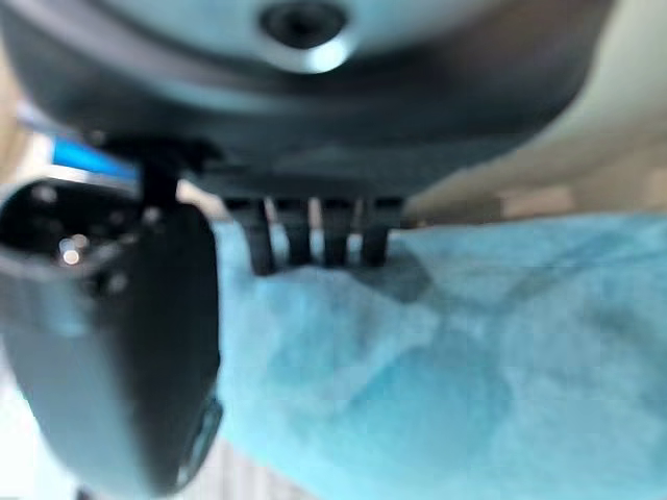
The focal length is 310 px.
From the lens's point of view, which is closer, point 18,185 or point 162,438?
point 18,185

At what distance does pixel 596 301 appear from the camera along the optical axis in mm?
122

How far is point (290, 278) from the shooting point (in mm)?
144

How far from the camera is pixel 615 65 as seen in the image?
125 millimetres

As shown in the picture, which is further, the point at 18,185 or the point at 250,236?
the point at 250,236

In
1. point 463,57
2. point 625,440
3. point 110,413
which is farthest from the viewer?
point 625,440

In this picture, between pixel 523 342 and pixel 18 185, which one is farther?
pixel 523 342

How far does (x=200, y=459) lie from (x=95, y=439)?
1.20 inches

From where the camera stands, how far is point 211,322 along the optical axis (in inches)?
3.28

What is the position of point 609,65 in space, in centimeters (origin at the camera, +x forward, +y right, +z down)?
(12.5, 11.3, -7.9)

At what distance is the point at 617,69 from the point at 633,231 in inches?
2.65

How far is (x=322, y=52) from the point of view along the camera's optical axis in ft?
0.148

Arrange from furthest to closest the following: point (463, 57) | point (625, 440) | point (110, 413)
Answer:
point (625, 440)
point (110, 413)
point (463, 57)

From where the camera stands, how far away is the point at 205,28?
0.042 meters

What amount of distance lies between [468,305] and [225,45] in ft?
0.406

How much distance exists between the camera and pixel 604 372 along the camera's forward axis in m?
0.117

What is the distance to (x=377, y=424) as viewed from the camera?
184 millimetres

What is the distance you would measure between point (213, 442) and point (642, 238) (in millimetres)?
170

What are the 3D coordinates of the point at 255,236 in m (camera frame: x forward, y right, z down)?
(0.121, -0.030, -0.009)

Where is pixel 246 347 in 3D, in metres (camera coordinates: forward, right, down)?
(0.151, -0.041, 0.042)

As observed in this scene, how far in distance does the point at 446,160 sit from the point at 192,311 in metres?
0.068

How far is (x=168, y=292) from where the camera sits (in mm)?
69

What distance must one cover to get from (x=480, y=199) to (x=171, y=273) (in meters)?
0.143
